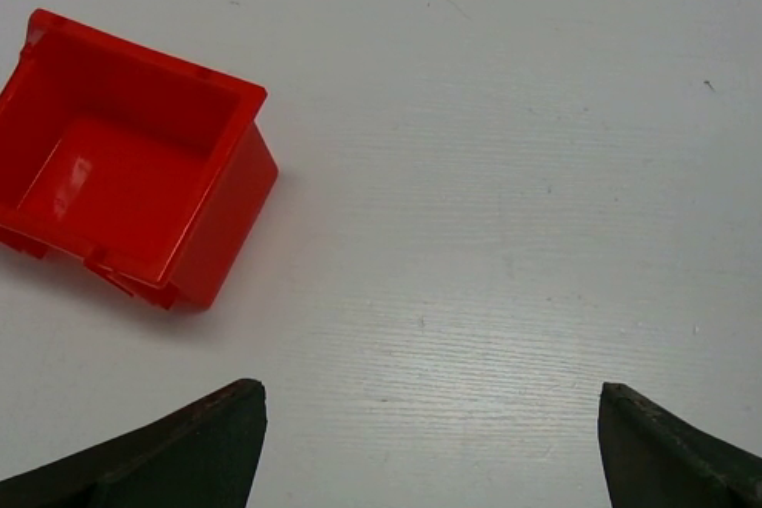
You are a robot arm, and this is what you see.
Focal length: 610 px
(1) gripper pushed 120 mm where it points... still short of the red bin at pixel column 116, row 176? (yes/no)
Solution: Yes.
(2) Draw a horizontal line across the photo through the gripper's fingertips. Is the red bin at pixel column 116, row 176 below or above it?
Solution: Above.
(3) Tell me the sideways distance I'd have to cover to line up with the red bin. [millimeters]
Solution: 212 mm to the left.
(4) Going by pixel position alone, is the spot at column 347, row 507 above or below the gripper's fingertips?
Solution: Below.
